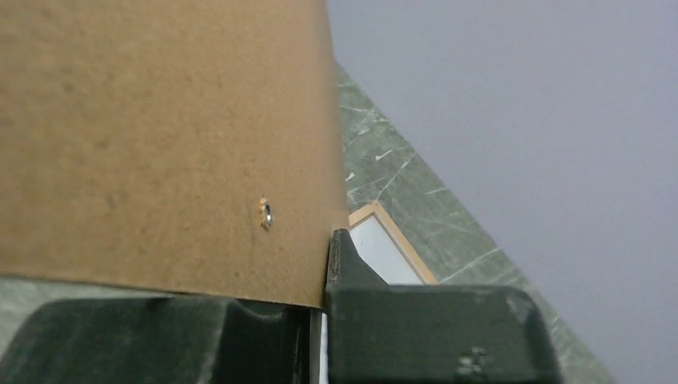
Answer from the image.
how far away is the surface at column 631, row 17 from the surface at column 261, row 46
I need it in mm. Approximately 490mm.
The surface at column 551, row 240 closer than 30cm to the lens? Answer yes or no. No.
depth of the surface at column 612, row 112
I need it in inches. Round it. Approximately 18in.
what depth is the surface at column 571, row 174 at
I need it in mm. Approximately 514mm.
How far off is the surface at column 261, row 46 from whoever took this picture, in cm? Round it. Approximately 9cm.
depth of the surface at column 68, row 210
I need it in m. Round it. Approximately 0.04m.
